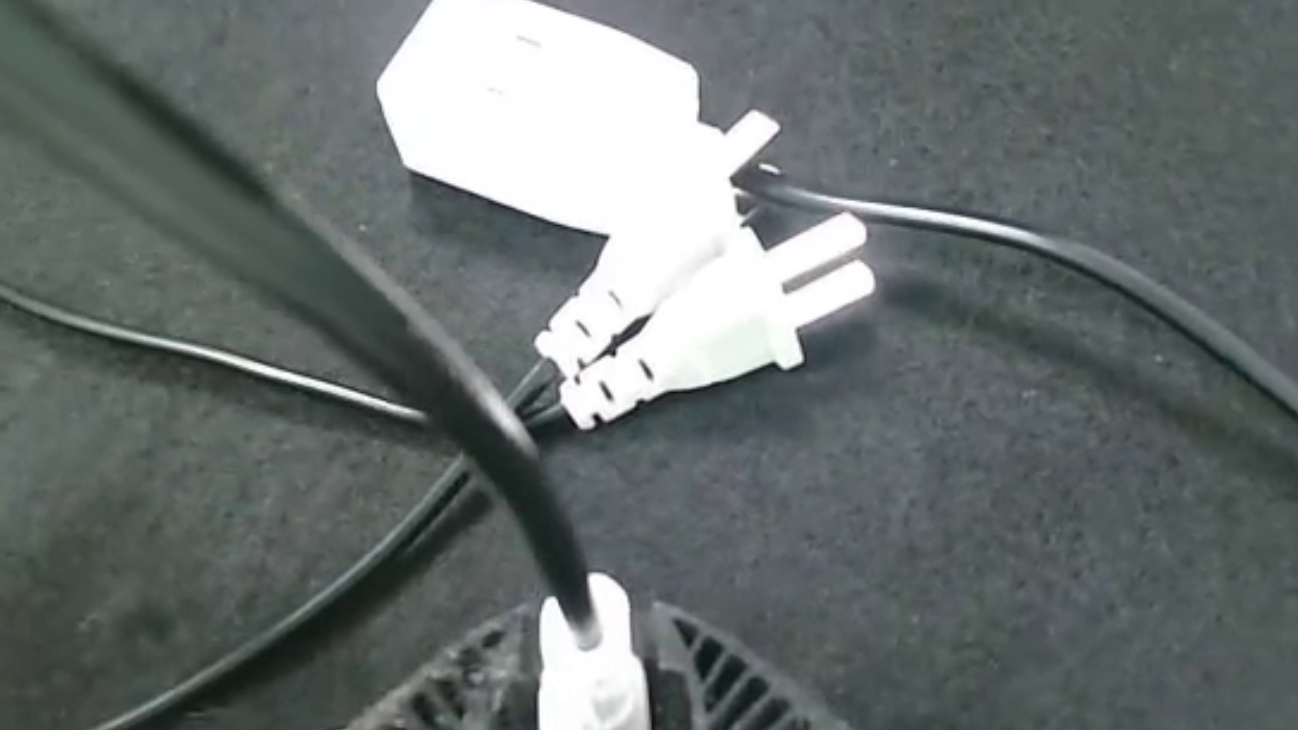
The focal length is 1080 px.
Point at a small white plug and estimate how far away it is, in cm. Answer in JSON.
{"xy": [731, 323], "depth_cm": 16.5}
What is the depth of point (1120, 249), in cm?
18.4
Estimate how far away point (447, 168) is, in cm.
19.0
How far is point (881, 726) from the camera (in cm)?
15.5
